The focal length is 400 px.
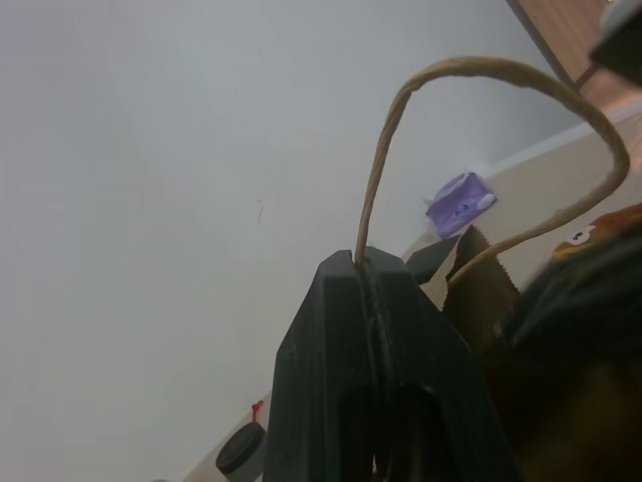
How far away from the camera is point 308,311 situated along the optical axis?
7.3 centimetres

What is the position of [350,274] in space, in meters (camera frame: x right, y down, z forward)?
(0.006, 0.007, 0.078)

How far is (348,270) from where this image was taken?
0.263 feet

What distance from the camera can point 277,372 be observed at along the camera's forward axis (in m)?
0.070

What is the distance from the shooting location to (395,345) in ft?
0.203

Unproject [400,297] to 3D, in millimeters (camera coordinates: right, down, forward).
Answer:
(14, 11, 70)

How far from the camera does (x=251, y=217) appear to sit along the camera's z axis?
2.329 feet

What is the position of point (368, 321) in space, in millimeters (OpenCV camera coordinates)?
(8, 14, 68)

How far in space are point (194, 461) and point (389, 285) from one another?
65.6cm

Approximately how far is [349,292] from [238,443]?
19.75 inches

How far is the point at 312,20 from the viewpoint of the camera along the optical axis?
819mm

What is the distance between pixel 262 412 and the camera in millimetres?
599

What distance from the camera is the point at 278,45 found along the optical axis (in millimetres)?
795

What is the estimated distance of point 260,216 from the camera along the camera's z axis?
71.6 centimetres

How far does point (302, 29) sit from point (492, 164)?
1.697 feet
